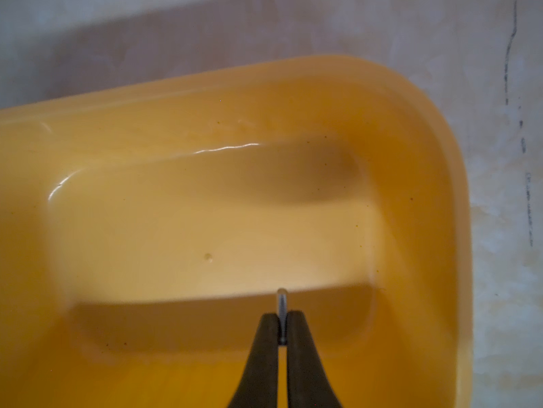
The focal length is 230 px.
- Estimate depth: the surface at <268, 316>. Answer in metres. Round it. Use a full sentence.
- The surface at <268, 316> is at a depth of 0.09 metres.
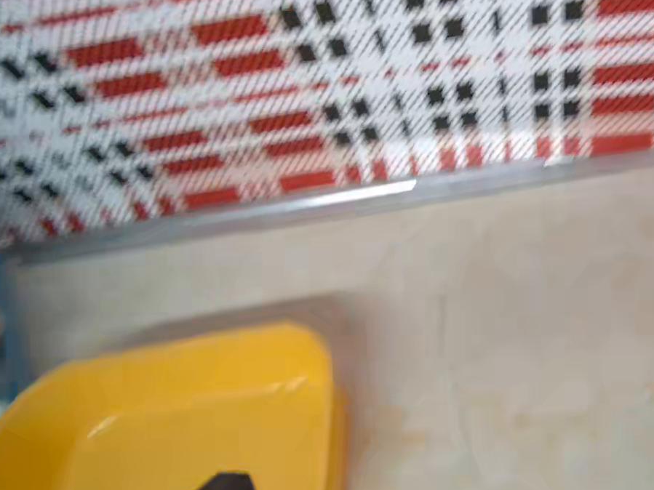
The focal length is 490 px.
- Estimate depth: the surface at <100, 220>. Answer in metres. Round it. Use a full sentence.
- The surface at <100, 220> is at a depth of 0.68 metres.
